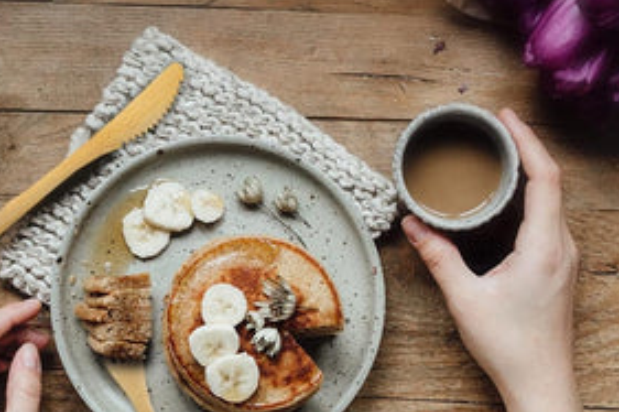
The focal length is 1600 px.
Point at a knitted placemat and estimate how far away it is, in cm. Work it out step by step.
Location: (188, 120)
Edges: (3, 252), (311, 124)
Apparent size = sqrt((311 - 3)^2 + (252 - 124)^2) = 334 px
True size ≈ 21.1 cm
Depth = focal length * true size / apparent size = 1600 * 21.1 / 334 = 101.1 cm
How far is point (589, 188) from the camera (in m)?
1.029
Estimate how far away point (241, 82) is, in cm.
101.1
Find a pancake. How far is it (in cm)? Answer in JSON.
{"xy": [252, 283], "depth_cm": 96.8}
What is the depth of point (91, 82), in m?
1.015
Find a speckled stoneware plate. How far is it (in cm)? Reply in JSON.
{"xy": [307, 230], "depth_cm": 101.1}
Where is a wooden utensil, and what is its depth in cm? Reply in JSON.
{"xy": [69, 166], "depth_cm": 99.3}
